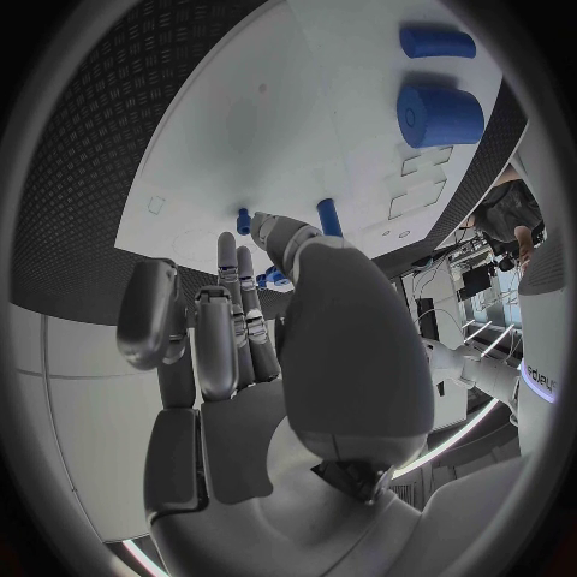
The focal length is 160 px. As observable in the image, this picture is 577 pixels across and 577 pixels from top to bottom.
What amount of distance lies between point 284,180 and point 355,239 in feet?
0.524

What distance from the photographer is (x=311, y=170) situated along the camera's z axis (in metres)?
0.113

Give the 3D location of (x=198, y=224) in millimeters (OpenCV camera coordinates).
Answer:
(-84, -48, 139)

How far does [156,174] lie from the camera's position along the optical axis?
0.079 meters

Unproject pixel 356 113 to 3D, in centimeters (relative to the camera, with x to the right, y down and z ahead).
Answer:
(4.5, -8.8, 7.4)

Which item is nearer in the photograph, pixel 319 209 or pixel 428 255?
pixel 319 209

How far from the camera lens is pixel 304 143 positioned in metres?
0.092

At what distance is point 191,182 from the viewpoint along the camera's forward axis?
9.6cm

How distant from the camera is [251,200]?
0.130 meters

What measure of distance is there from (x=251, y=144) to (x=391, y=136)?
0.339 ft

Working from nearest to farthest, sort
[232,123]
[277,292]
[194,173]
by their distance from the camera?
1. [232,123]
2. [194,173]
3. [277,292]

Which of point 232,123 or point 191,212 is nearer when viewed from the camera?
point 232,123

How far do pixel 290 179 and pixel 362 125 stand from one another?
0.210 feet

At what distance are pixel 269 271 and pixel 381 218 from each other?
0.609 ft

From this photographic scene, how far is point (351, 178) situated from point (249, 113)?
0.098 m

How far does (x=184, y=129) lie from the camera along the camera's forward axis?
0.208ft

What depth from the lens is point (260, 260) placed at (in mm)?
240

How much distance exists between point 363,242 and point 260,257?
0.170 metres

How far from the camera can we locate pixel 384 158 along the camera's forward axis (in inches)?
4.15

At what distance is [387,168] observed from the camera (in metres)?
0.116

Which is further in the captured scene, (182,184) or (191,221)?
(191,221)

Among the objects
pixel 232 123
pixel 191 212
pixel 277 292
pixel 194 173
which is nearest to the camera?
pixel 232 123

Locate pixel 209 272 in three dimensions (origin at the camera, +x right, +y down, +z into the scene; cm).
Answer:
(-12.0, -1.8, 23.8)
